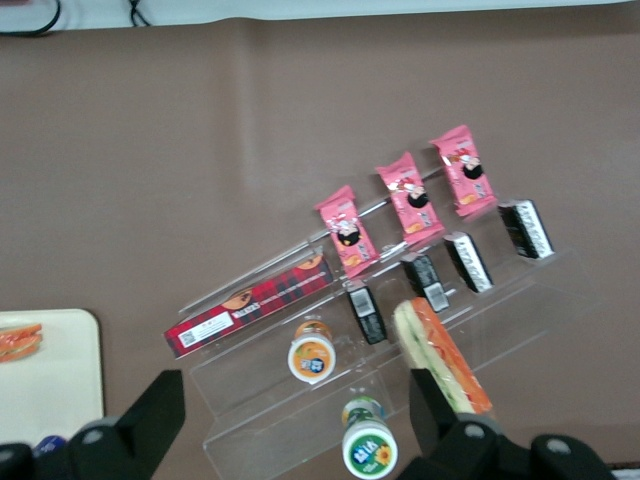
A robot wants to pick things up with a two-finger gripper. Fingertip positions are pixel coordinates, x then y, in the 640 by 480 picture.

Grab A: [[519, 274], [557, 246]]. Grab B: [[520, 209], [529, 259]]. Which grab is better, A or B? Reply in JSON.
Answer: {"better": "A", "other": "too_narrow"}

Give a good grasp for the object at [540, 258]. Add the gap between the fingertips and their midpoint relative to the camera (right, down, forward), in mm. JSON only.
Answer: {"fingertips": [[501, 244], [549, 225]], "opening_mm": 67, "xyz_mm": [261, -8, 499]}

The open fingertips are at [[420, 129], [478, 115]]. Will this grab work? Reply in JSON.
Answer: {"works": false, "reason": "misses"}

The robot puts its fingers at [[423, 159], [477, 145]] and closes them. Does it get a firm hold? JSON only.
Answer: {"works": true}

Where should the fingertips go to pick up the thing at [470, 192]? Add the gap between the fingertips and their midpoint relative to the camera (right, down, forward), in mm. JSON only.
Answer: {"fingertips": [[431, 185], [490, 174]], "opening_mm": 89, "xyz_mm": [204, -91, 574]}

